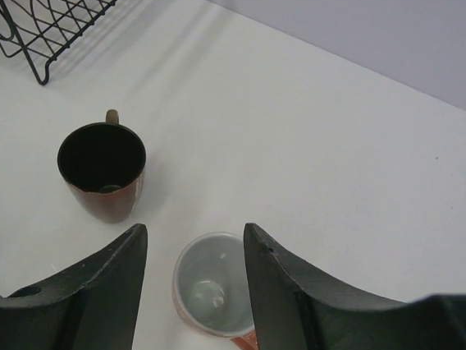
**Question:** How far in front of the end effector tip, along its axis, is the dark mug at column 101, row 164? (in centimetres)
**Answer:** ~12.5cm

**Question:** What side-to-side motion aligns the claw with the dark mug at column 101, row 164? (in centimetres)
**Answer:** left: 8.9cm

